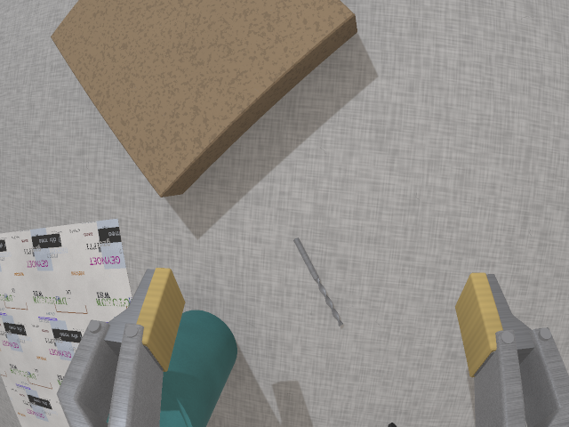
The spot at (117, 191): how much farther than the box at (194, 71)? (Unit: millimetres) Roughly 49 mm.
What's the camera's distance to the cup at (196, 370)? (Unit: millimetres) The camera is 167 mm from the cup at (196, 370).
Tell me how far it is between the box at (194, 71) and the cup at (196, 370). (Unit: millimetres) Estimated: 146 mm.
